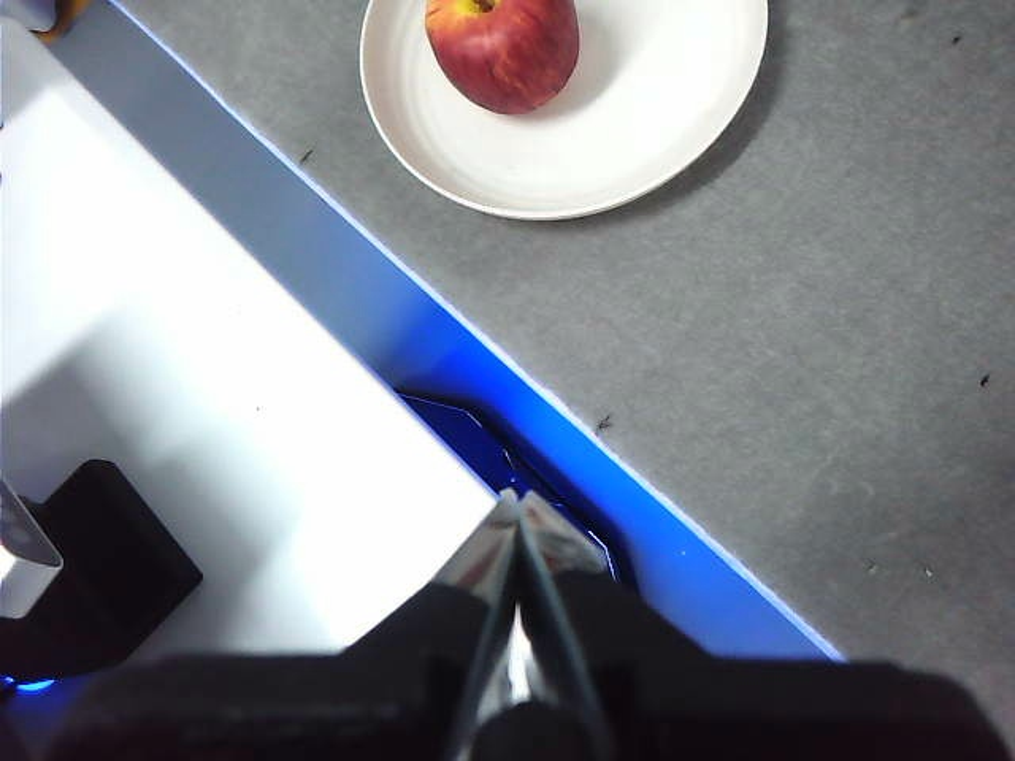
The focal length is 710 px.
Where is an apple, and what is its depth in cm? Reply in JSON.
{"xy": [501, 51], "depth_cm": 31.8}
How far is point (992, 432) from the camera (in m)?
0.303
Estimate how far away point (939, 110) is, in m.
0.334
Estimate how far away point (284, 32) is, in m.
0.410
